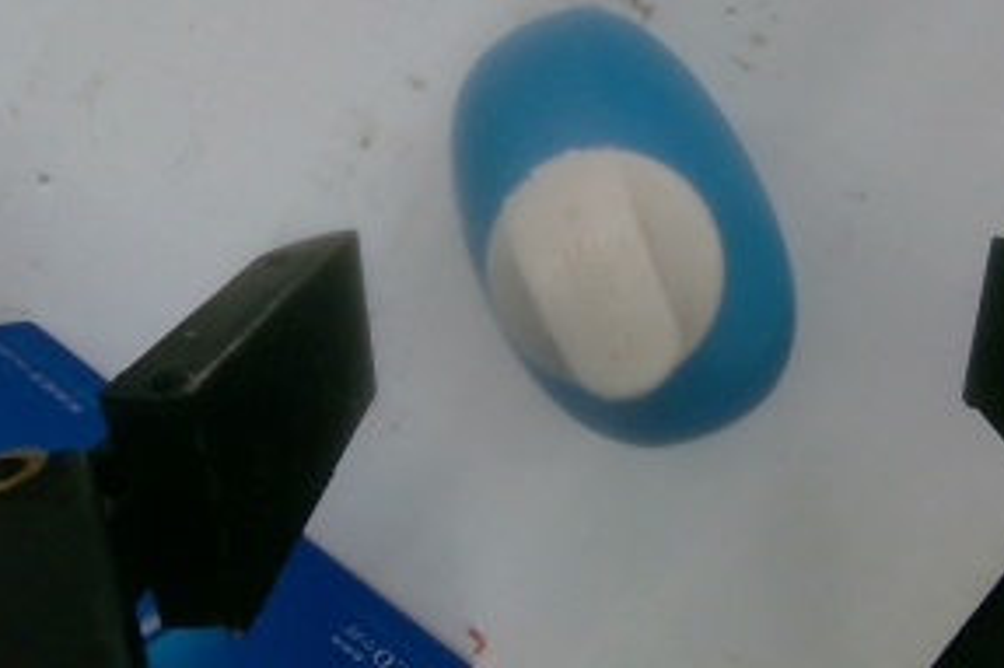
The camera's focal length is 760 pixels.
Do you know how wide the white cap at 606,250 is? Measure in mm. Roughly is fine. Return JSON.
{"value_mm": 33}
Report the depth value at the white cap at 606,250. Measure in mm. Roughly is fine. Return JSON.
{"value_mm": 96}
